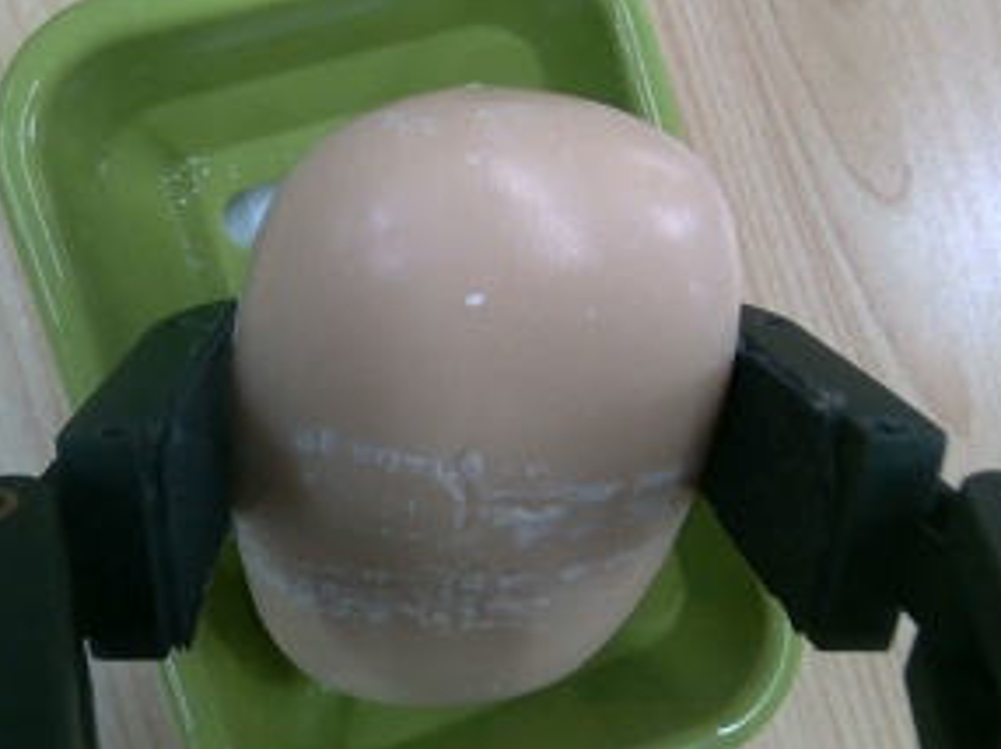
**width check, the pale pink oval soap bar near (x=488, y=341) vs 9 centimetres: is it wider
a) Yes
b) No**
b) No

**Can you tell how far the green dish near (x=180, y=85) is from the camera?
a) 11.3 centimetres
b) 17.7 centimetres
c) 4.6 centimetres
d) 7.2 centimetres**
a) 11.3 centimetres

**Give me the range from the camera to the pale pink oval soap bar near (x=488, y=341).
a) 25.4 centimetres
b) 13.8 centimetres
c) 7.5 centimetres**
c) 7.5 centimetres

